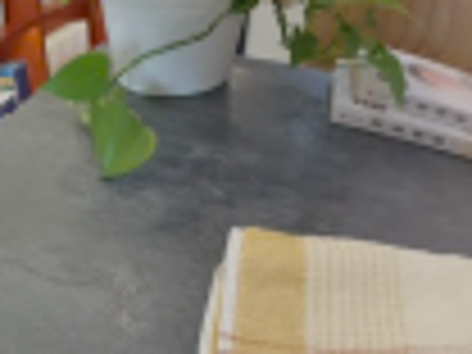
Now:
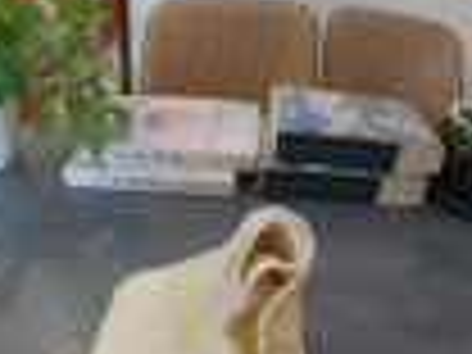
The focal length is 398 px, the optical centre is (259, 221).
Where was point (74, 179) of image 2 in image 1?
[346, 116]
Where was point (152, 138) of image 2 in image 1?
[427, 91]
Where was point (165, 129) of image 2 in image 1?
[434, 85]
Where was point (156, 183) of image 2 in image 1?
[438, 139]
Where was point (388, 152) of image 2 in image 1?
out of view
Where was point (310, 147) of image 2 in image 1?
out of view
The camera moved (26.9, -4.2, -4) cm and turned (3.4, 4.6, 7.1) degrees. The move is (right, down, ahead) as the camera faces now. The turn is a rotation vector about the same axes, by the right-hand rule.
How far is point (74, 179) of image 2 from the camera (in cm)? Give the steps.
Match in image 1: (346, 116)
Lens distortion: too large to triangulate
Estimated depth ≈ 44.9 cm
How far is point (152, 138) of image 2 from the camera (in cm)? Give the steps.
Match in image 1: (427, 91)
Lens distortion: too large to triangulate
Estimated depth ≈ 46.0 cm
